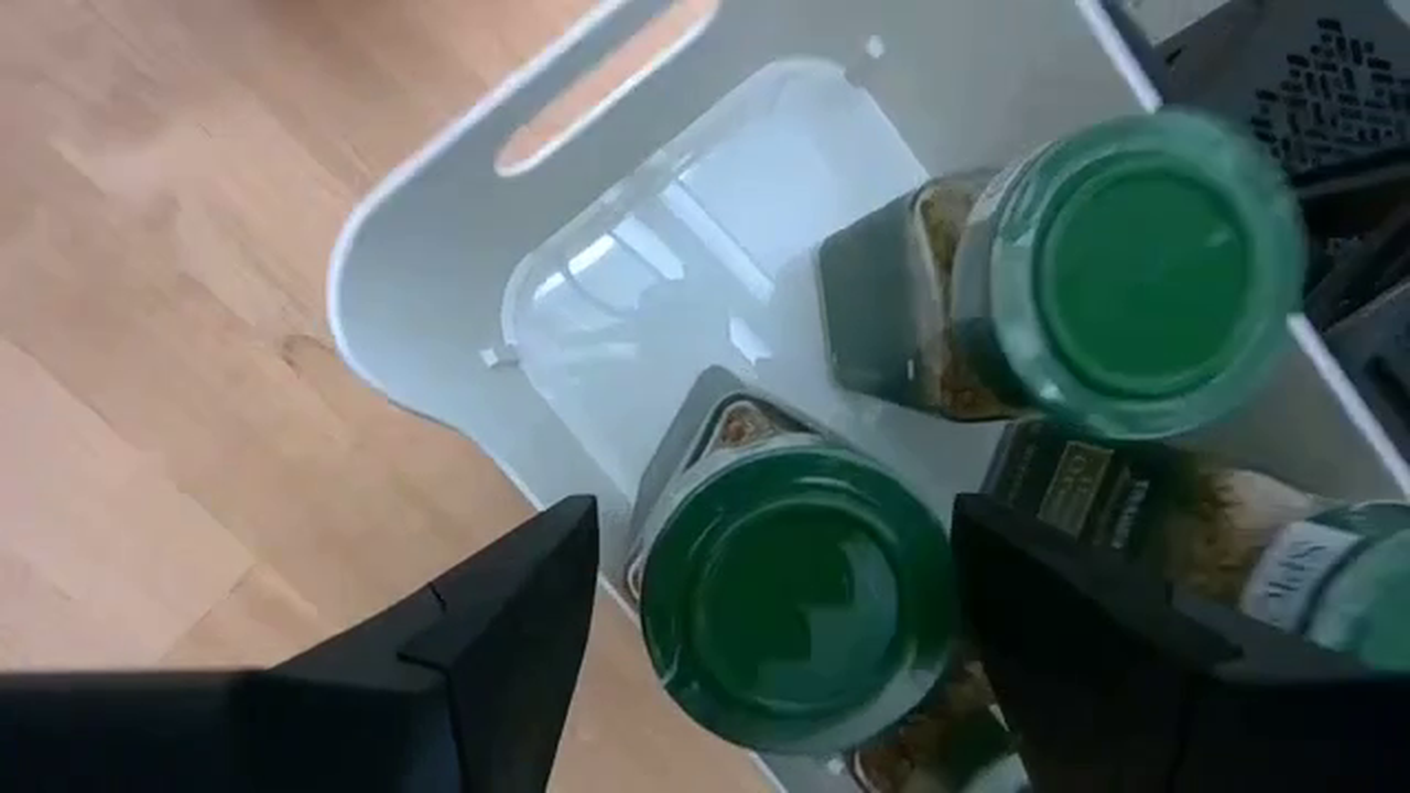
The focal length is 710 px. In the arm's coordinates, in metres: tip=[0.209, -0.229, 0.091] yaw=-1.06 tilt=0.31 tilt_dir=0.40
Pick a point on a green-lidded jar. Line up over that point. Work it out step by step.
Green-lidded jar: pixel (1069, 287)
Where the gripper would land: (777, 520)
Error right in the image ~ 0.036 m
Error up in the image ~ 0.034 m
Image right, in the arm's axes = (cos(yaw), sin(yaw)) = (cos(-1.06), sin(-1.06)) = (0.489, -0.872)
Image up, in the arm's axes = (-sin(yaw), cos(yaw)) = (0.872, 0.489)
Move = error right * image right + error up * image up = 0.036 * (0.489, -0.872) + 0.034 * (0.872, 0.489) = (0.047, -0.015) m
New position = tip + move = (0.209, -0.229) + (0.047, -0.015) = (0.256, -0.244) m
Length of the move = sqrt(0.047**2 + (-0.015)**2) = 0.049 m
Lined up to begin with (within 0.02 m)? 0.049 >= 0.02, so no
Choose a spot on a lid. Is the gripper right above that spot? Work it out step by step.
Lid: pixel (800, 582)
Where the gripper would land: (777, 520)
Error right in the image ~ 0.002 m
Error up in the image ~ -0.005 m
Image right, in the arm's axes = (cos(yaw), sin(yaw)) = (cos(-1.06), sin(-1.06)) = (0.489, -0.872)
Image up, in the arm's axes = (-sin(yaw), cos(yaw)) = (0.872, 0.489)
Move = error right * image right + error up * image up = 0.002 * (0.489, -0.872) + (-0.005) * (0.872, 0.489) = (-0.003, -0.004) m
New position = tip + move = (0.209, -0.229) + (-0.003, -0.004) = (0.206, -0.233) m
Length of the move = sqrt((-0.003)**2 + (-0.004)**2) = 0.005 m
Lined up (within 0.02 m)? 0.005 < 0.02, so yes
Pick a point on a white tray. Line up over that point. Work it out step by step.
White tray: pixel (545, 289)
Where the gripper would land: (777, 520)
Error right in the image ~ -0.052 m
Error up in the image ~ 0.044 m
Image right, in the arm's axes = (cos(yaw), sin(yaw)) = (cos(-1.06), sin(-1.06)) = (0.489, -0.872)
Image up, in the arm's axes = (-sin(yaw), cos(yaw)) = (0.872, 0.489)
Move = error right * image right + error up * image up = -0.052 * (0.489, -0.872) + 0.044 * (0.872, 0.489) = (0.013, 0.067) m
New position = tip + move = (0.209, -0.229) + (0.013, 0.067) = (0.222, -0.162) m
Length of the move = sqrt(0.013**2 + 0.067**2) = 0.068 m
Lined up to begin with (within 0.02 m)? 0.068 >= 0.02, so no
